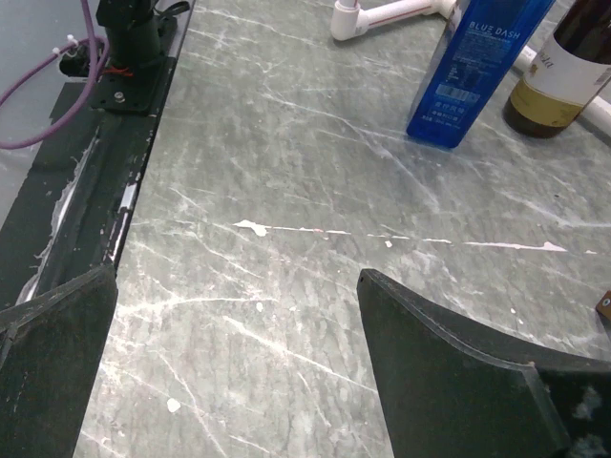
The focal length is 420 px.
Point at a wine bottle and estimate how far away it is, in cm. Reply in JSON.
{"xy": [599, 35], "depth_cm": 38.6}
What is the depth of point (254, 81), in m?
0.534
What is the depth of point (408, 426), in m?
0.102
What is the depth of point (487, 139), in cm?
48.6
